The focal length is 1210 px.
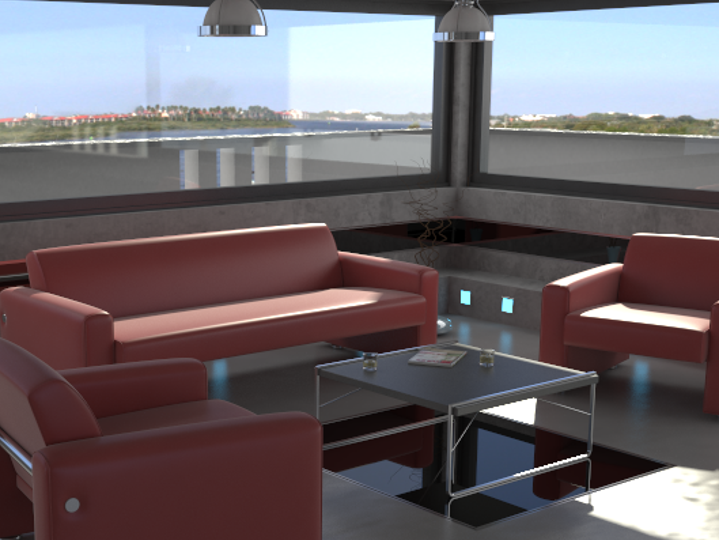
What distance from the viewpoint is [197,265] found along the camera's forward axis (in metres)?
7.48

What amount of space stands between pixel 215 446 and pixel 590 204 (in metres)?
5.70

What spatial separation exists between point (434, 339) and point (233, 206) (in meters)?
1.84

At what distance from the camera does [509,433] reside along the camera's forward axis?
6492 mm

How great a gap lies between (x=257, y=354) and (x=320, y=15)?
8.78 feet

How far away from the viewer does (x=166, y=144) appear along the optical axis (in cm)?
839

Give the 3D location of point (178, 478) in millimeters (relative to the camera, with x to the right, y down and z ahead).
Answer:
(-606, 698, 3984)

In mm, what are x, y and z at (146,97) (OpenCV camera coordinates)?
(-1462, -1182, 8241)

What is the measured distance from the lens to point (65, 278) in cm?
688

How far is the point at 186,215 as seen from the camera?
8397mm

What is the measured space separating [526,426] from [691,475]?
103cm

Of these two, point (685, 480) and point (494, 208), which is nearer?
point (685, 480)

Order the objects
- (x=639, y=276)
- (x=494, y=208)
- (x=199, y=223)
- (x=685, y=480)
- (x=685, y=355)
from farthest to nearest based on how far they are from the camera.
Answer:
(x=494, y=208)
(x=199, y=223)
(x=639, y=276)
(x=685, y=355)
(x=685, y=480)

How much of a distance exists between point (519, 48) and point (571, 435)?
14.0ft

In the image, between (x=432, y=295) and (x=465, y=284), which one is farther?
(x=465, y=284)

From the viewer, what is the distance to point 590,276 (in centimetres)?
748

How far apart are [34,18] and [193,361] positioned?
3467 mm

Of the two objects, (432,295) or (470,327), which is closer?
(432,295)

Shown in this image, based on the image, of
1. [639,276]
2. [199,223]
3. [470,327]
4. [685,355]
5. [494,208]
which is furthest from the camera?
[494,208]

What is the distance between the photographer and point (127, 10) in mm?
8062

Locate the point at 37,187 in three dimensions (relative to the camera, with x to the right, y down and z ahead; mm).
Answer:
(-2101, -545, 7764)

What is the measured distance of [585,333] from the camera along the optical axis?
7.05 meters

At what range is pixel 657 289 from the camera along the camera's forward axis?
7647mm
